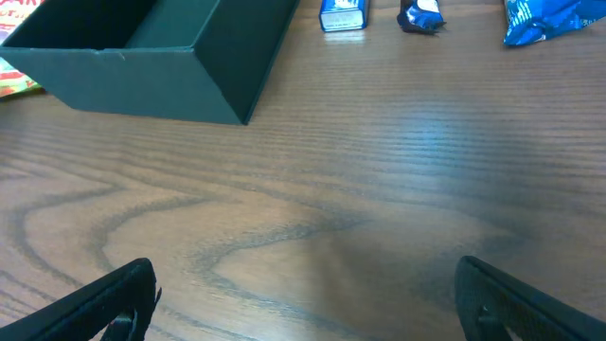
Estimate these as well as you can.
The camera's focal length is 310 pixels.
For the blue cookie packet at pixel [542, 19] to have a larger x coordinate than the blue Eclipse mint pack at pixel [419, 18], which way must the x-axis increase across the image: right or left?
right
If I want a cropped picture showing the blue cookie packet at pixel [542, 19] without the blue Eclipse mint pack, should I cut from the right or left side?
left
